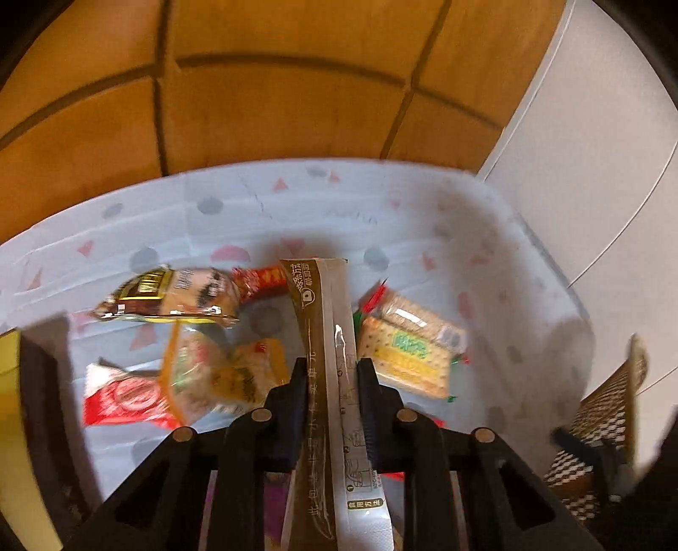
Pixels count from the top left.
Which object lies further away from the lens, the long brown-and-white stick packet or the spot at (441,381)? the spot at (441,381)
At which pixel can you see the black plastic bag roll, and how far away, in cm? black plastic bag roll not found
